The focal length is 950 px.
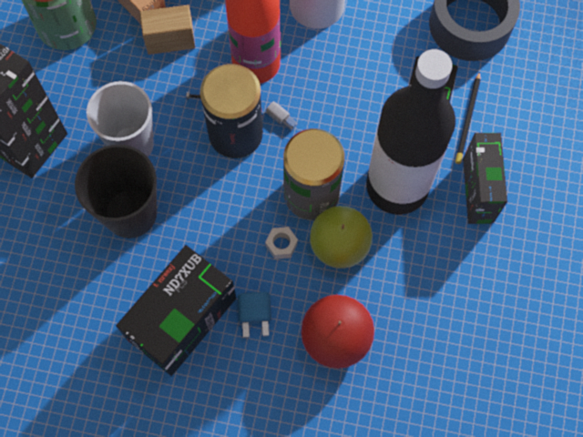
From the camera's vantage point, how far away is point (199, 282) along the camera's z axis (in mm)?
1004

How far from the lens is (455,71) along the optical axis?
117.4 cm

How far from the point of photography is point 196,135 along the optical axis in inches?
45.13

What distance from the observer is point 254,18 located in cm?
103.0

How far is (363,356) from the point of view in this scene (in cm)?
101.7

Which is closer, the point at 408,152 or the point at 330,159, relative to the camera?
the point at 408,152

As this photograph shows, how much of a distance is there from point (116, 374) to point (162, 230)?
0.174m

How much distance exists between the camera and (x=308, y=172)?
39.37 inches

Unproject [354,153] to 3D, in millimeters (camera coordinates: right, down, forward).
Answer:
(76, -79, 1139)

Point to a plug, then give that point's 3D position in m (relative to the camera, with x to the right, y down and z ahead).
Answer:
(281, 116), at (-0.013, -0.124, 1.141)

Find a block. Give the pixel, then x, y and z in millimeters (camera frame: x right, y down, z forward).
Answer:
(168, 29), at (-148, -227, 1136)

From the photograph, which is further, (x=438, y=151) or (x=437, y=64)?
(x=438, y=151)

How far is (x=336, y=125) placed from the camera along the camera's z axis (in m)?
1.151

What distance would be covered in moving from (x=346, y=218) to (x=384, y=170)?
0.072 metres

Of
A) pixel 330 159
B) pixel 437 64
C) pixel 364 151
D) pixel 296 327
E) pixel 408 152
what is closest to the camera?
pixel 437 64

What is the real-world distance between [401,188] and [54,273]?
1.342 ft

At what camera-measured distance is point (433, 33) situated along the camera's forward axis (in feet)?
3.881

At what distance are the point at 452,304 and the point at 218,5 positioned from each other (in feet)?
1.572

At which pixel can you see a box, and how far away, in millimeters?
(178, 309), 995 millimeters

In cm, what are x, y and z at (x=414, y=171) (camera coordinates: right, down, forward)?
(12.8, -4.9, 98.3)
